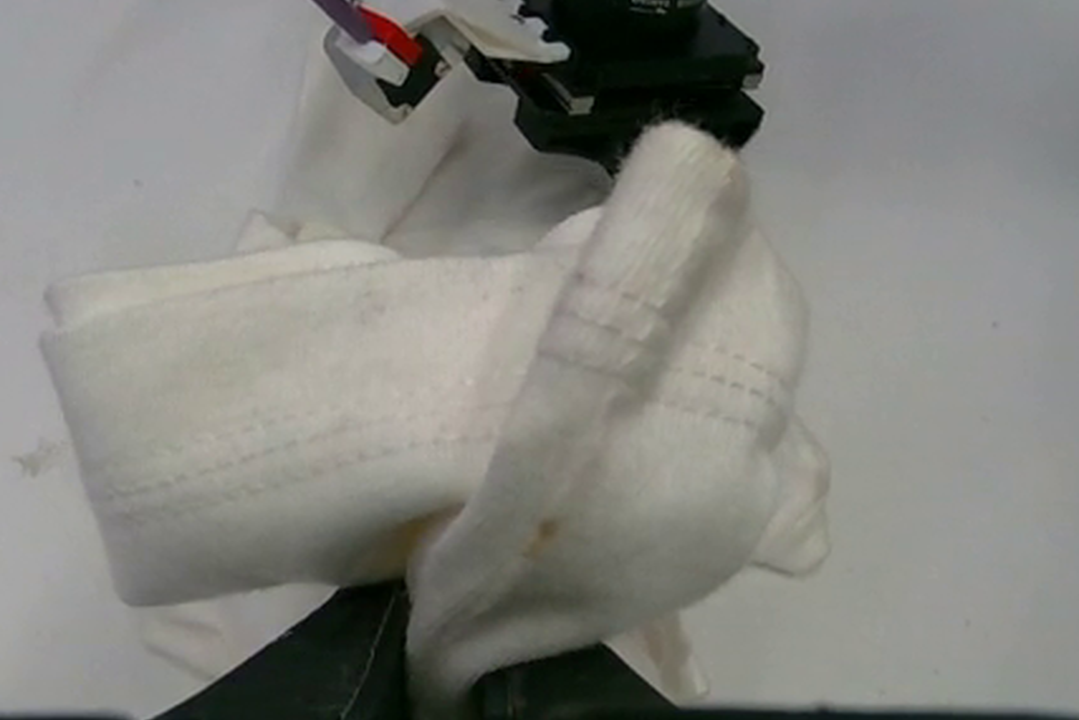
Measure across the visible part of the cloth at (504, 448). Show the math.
Real size ≈ 6.9 cm
Edges: (170, 602), (802, 312)
Size in pixels = √((802 − 170)² + (602 − 312)²) = 695 px
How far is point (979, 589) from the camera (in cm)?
39.5
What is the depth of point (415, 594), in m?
0.095
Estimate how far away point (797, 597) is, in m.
0.385
